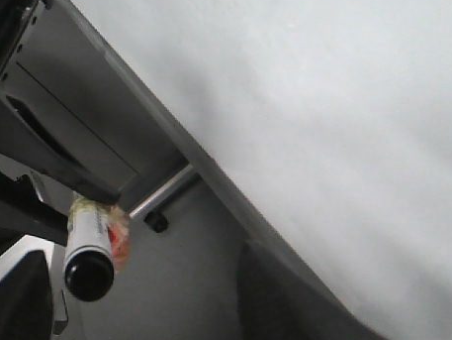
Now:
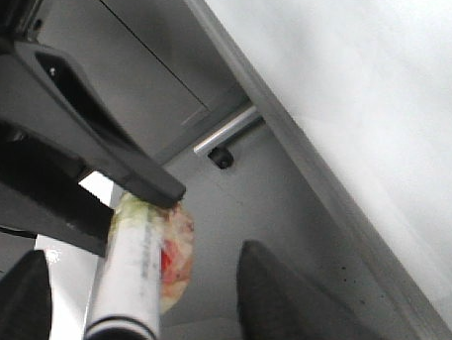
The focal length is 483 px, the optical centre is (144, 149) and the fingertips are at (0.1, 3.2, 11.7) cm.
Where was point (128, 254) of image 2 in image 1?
[87, 223]
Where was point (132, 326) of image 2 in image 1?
[97, 249]
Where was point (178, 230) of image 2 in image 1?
[118, 218]
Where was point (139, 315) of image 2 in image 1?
[101, 246]
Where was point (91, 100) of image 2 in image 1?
[47, 133]
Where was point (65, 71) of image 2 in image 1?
[26, 111]
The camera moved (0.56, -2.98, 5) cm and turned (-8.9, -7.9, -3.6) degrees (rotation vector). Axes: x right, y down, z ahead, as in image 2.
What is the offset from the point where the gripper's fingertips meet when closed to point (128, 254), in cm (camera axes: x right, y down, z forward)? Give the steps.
Same point in image 1: (87, 223)
Lens distortion: small
With the camera's turn undone = (87, 223) rotated by (8.9, 7.9, 3.6) degrees = (152, 146)
Parallax in y = 146 - 254 = -108 px
Pixels from centre = 146 - 149 = -3 px
Depth = (focal length · move down - pixels from centre · move ahead) / parallax = (483 · (-2.98) - (-3) · 5) / (-108) = (-1439.34 - (-15)) / (-108) = -1424.34 / (-108) = 13.2 cm
Right of the camera = (x - centre x) · depth / focal length = (128 - 144) · 13.2 / 483 = -0.4 cm
Down from the camera = (y - centre y) · depth / focal length = (254 - 149) · 13.2 / 483 = 2.9 cm
From the fingertips = (right, down, depth) - fingertips = (-0.4, 2.9, 13.2) - (0.1, 3.2, 11.7) = (-0.5, -0.3, 1.5) cm
Would closing now pinch that exact spot? maybe
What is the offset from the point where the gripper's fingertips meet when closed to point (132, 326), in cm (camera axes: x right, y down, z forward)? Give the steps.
Same point in image 1: (97, 249)
Lens distortion: small
With the camera's turn undone = (97, 249) rotated by (8.9, 7.9, 3.6) degrees = (160, 171)
Parallax in y = 171 - 326 = -155 px
Pixels from centre = 171 - 149 = 22 px
Depth = (focal length · move down - pixels from centre · move ahead) / parallax = (483 · (-2.98) - 22 · 5) / (-155) = (-1439.34 - 110) / (-155) = -1549.34 / (-155) = 10.0 cm
Right of the camera = (x - centre x) · depth / focal length = (132 - 144) · 10.0 / 483 = -0.2 cm
Down from the camera = (y - centre y) · depth / focal length = (326 - 149) · 10.0 / 483 = 3.7 cm
From the fingertips = (right, down, depth) - fingertips = (-0.2, 3.7, 10.0) - (0.1, 3.2, 11.7) = (-0.3, 0.5, -1.7) cm
Would closing now pinch that exact spot? yes
